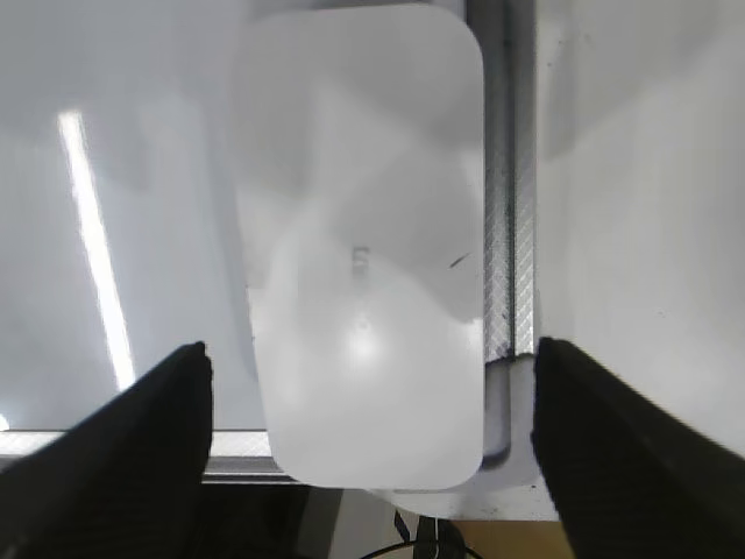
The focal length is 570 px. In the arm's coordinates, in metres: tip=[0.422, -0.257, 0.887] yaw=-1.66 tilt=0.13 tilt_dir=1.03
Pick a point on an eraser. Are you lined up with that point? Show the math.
Eraser: at (363, 245)
Spot straight below the gripper: (381, 312)
Gap right in the picture ≈ -0.005 m
Gap up in the picture ≈ 0.018 m
Picture right, in the arm's axes = (cos(yaw), sin(yaw)) = (cos(-1.66), sin(-1.66)) = (-0.089, -0.996)
Picture up, in the arm's axes = (-sin(yaw), cos(yaw)) = (0.996, -0.089)
Move = gap right × picture right + gap up × picture up = -0.005 × (-0.089, -0.996) + 0.018 × (0.996, -0.089) = (0.018, 0.003) m
Goal = tip + move = (0.422, -0.257) + (0.018, 0.003) = (0.440, -0.254) m
Distance to move = √(0.018² + 0.003²) = 0.018 m
Lined up (within 0.02 m)? 0.018 < 0.02, so yes
